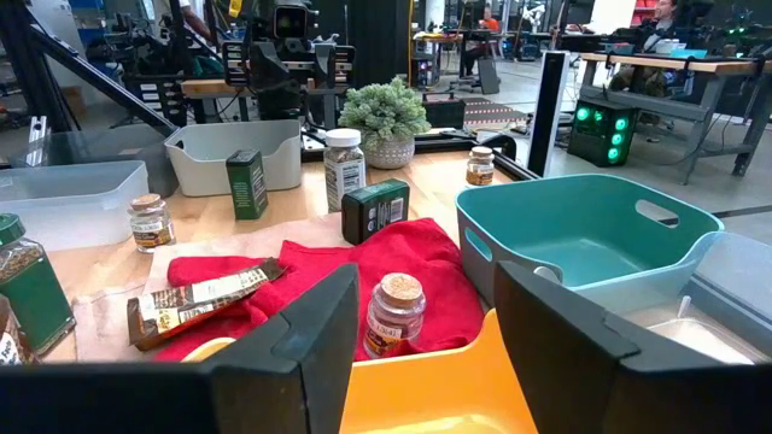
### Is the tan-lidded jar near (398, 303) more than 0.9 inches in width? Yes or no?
Yes.

